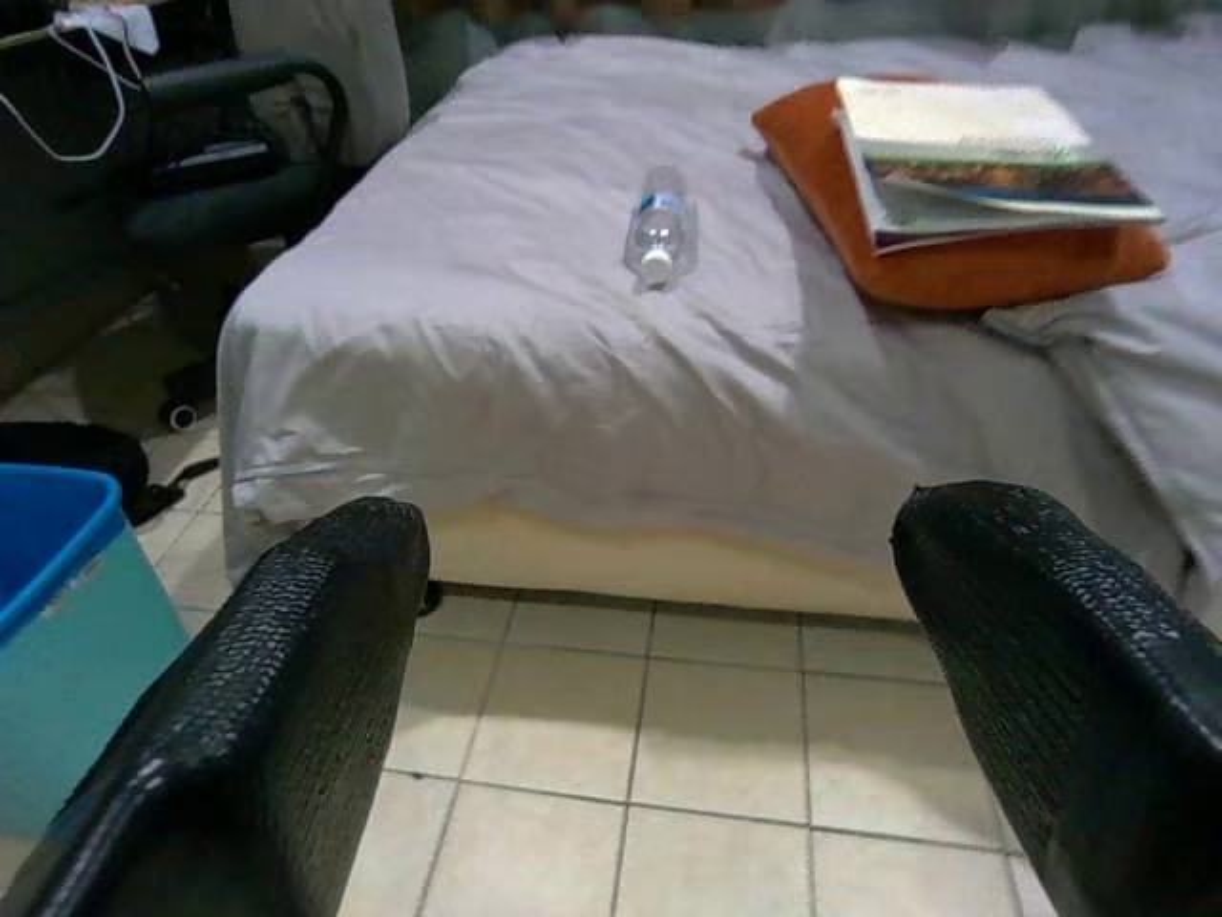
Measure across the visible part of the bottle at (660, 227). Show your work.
True size ≈ 6.0 cm
Edge pixels: (631, 227), (692, 227)
Size in the image = 692 - 631 = 61 px
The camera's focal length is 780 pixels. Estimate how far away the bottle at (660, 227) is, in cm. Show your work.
Depth = focal length · true size / size in the image = 780 · 6.0 / 61 = 76.7 cm
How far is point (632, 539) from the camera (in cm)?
81.7
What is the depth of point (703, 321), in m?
0.684
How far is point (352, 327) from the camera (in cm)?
71.2
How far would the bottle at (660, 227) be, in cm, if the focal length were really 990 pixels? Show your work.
Depth = focal length · true size / size in the image = 990 · 6.0 / 61 = 97.4 cm
